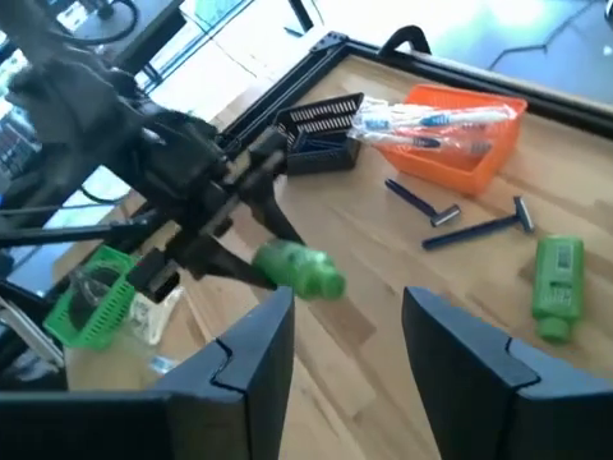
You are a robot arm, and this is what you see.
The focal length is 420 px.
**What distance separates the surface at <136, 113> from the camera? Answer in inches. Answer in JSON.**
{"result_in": 13.2}

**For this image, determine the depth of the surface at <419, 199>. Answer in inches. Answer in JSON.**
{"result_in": 20.0}

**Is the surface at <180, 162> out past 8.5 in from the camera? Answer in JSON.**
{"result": true}

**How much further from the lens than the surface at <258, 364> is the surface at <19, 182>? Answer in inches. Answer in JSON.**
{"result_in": 36.3}

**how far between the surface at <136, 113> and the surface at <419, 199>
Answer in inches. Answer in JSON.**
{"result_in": 13.0}

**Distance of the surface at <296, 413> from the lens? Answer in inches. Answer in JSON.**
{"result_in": 17.1}

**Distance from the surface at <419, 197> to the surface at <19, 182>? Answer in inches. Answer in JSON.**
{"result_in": 37.4}

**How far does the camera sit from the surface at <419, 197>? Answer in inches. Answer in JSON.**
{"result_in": 20.2}

